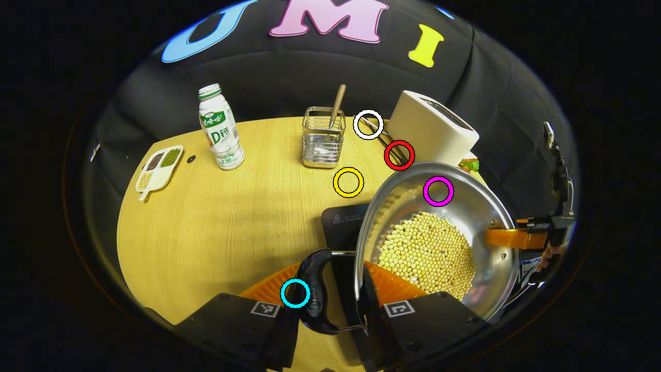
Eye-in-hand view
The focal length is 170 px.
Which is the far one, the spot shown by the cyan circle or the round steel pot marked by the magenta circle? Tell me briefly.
The round steel pot marked by the magenta circle is farther.
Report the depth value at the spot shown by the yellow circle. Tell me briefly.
It's 31.3 cm away.
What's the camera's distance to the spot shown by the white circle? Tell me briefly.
Maybe 47.9 cm.
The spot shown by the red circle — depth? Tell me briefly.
Depth: 38.8 cm.
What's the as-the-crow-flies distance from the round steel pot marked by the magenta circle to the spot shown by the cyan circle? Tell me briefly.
23.1 cm
